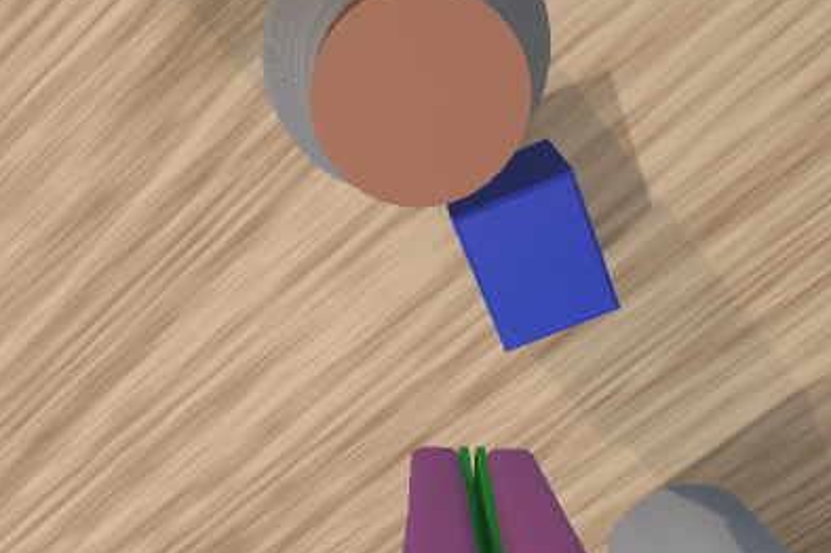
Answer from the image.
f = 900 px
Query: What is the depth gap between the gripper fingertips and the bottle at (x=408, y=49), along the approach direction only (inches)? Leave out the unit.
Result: 1.6
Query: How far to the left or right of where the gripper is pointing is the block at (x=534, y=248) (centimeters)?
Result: right by 2.9
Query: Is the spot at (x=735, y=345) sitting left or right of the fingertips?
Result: right
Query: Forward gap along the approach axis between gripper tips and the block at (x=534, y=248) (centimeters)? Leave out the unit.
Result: 13.8
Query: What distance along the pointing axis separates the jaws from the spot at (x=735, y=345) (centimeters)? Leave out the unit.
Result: 17.8
